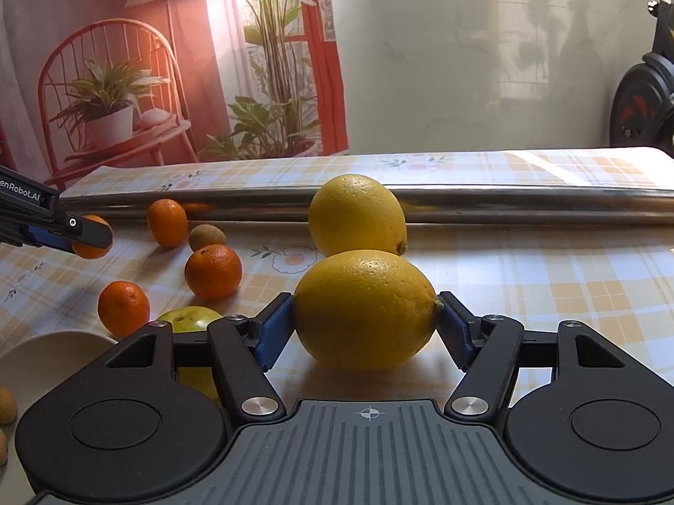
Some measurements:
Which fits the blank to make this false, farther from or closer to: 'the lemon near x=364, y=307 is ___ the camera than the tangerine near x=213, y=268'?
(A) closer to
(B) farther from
B
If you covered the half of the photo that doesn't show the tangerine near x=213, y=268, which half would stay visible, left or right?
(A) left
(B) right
A
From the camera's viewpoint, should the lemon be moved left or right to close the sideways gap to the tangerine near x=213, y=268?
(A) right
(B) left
B
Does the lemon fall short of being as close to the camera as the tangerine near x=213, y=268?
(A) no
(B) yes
A
